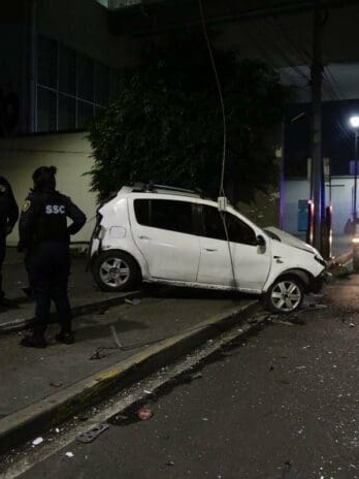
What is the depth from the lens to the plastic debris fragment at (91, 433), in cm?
353.8
